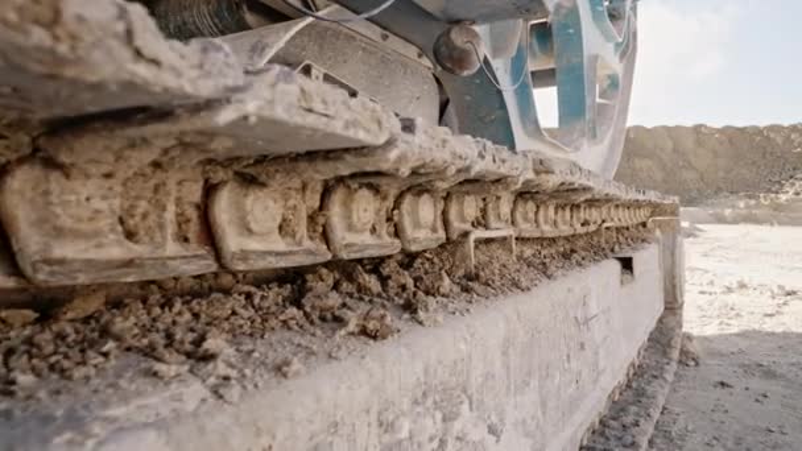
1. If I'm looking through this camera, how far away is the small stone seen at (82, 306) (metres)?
0.855m.
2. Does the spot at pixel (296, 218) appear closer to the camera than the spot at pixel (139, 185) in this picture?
Nope.
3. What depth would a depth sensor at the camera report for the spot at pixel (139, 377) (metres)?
0.767m.
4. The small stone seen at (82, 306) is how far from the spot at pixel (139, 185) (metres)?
0.143m.
